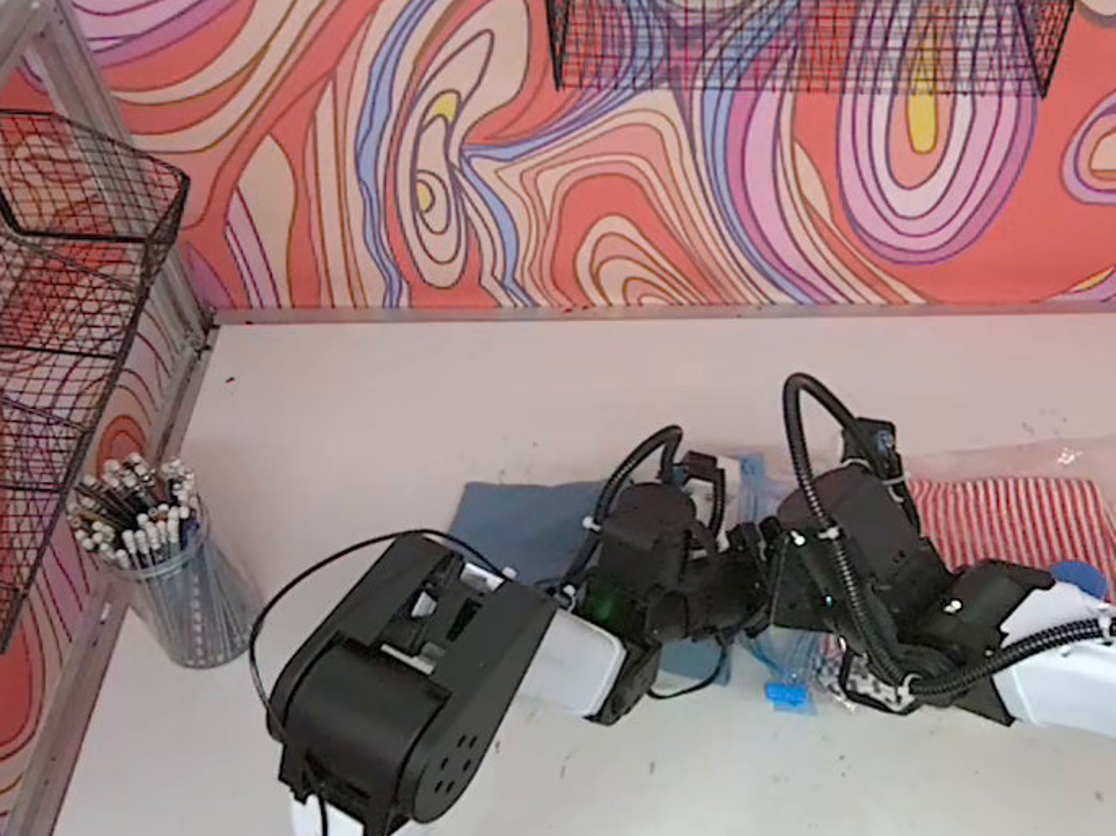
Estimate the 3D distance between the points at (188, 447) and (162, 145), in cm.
28.1
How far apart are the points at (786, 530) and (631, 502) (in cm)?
17.5
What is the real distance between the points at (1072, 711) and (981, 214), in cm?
69.2
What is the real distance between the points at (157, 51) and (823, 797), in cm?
83.6
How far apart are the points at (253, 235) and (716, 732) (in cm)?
67.9
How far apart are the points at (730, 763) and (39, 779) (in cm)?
55.8
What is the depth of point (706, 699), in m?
0.89
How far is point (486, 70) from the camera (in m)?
1.06
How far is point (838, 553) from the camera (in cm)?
68.4
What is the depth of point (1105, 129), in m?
1.11
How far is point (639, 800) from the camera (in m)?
0.92
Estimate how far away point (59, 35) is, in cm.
97.4
